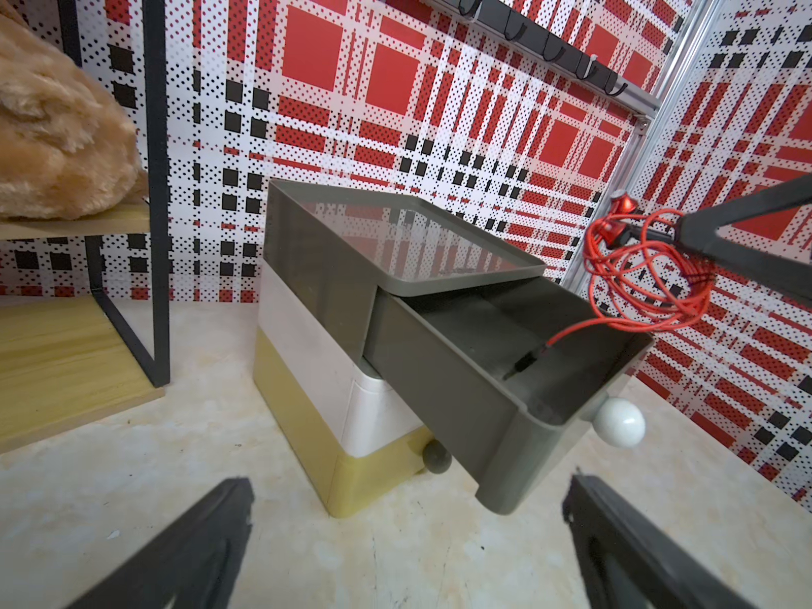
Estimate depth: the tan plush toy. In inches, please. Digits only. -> 7.0
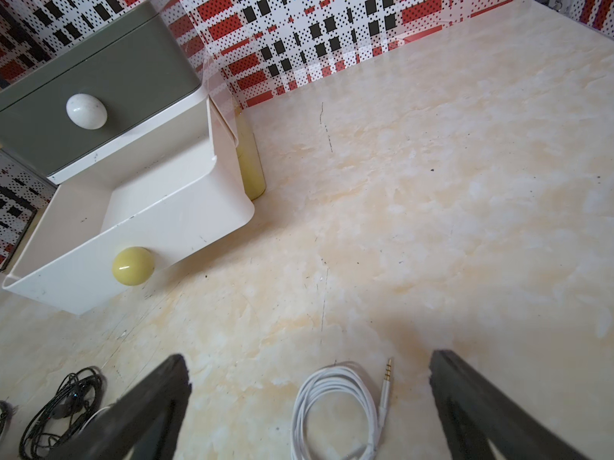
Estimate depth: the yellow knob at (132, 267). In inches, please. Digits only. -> 7.9
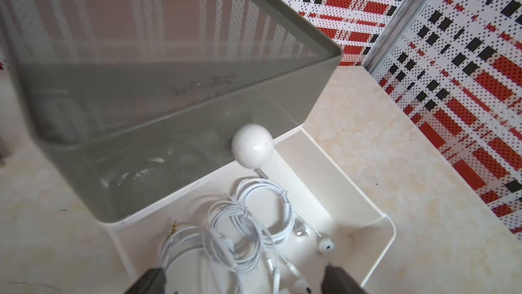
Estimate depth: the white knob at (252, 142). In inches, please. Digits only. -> 5.5
